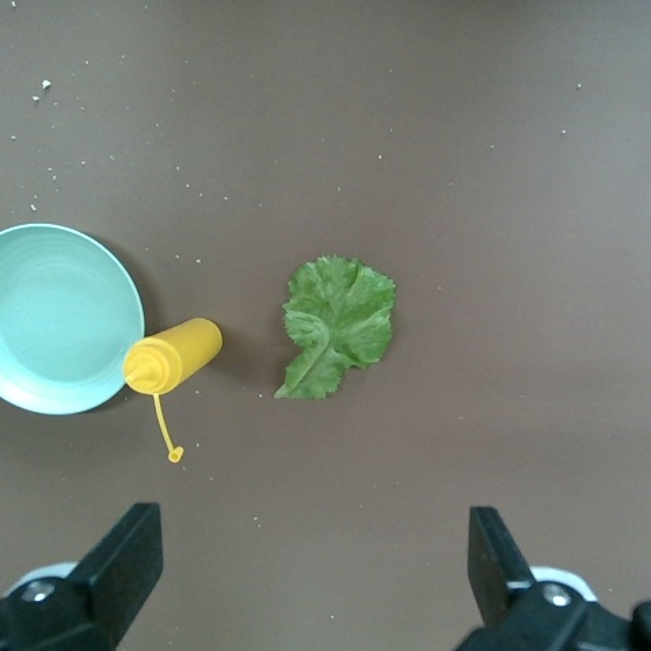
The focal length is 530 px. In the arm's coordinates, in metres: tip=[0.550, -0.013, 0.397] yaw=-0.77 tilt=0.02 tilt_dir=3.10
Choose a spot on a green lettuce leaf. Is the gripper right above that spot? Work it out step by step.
Green lettuce leaf: at (338, 326)
Where the gripper would land: (347, 336)
Error right in the picture ≈ -0.009 m
Error up in the picture ≈ 0.011 m
Picture right, in the arm's axes = (cos(yaw), sin(yaw)) = (cos(-0.77), sin(-0.77)) = (0.718, -0.696)
Picture up, in the arm's axes = (-sin(yaw), cos(yaw)) = (0.696, 0.718)
Move = error right * picture right + error up * picture up = -0.009 * (0.718, -0.696) + 0.011 * (0.696, 0.718) = (0.001, 0.014) m
New position = tip + move = (0.550, -0.013) + (0.001, 0.014) = (0.551, 0.001) m
Distance to move = sqrt(0.001^2 + 0.014^2) = 0.014 m
Lined up (within 0.02 m)? 0.014 < 0.02, so yes
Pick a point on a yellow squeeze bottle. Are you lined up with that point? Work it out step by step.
Yellow squeeze bottle: at (171, 356)
Where the gripper would land: (347, 336)
Error right in the picture ≈ -0.139 m
Error up in the picture ≈ 0.005 m (measured parallel to the ground, though from here the point appears below the landing spot)
Picture right, in the arm's axes = (cos(yaw), sin(yaw)) = (cos(-0.77), sin(-0.77)) = (0.718, -0.696)
Picture up, in the arm's axes = (-sin(yaw), cos(yaw)) = (0.696, 0.718)
Move = error right * picture right + error up * picture up = -0.139 * (0.718, -0.696) + 0.005 * (0.696, 0.718) = (-0.096, 0.100) m
New position = tip + move = (0.550, -0.013) + (-0.096, 0.100) = (0.454, 0.087) m
Distance to move = sqrt((-0.096)^2 + 0.100^2) = 0.139 m
Lined up (within 0.02 m)? 0.139 >= 0.02, so no
